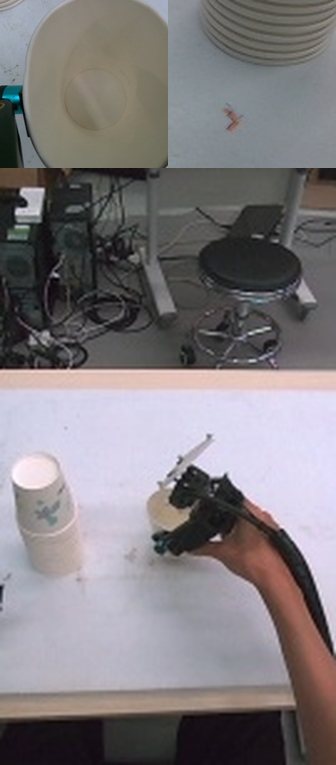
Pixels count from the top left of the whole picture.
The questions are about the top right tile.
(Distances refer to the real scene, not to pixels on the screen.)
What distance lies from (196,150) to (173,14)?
0.275ft

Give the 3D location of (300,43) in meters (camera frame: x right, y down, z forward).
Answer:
(0.022, -0.019, 0.169)

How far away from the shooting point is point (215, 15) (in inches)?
6.60

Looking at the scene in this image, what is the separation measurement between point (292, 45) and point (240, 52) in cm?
2.4

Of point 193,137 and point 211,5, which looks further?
point 211,5

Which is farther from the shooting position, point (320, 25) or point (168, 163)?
point (320, 25)

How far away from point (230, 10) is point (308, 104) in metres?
0.05

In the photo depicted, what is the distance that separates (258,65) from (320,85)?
3.0 centimetres

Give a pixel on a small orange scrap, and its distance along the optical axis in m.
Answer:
(233, 118), 0.151 m

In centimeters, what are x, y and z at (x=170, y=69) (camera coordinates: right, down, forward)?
(-3.8, -0.7, 16.4)

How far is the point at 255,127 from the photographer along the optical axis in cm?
15.0

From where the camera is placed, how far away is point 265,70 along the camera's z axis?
0.17 m

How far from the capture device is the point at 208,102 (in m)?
0.15

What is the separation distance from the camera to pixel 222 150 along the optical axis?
0.14 m

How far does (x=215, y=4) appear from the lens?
0.536 feet

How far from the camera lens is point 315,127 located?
155 millimetres

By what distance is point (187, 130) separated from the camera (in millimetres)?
144
